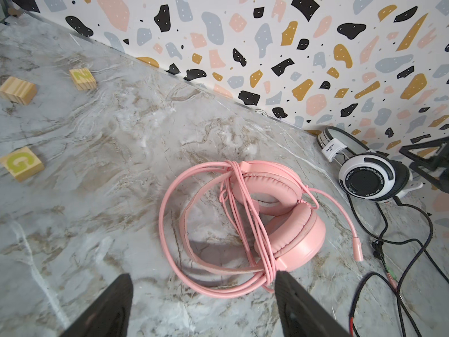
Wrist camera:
Projected onto the approach axis, the distance from the fingertips to the pink headphones at (290, 240) comes to 113mm.
To line up with the ear cup at (264, 183), the gripper must shift right.
Relative to the gripper, the pink headphones at (290, 240) is on the right.
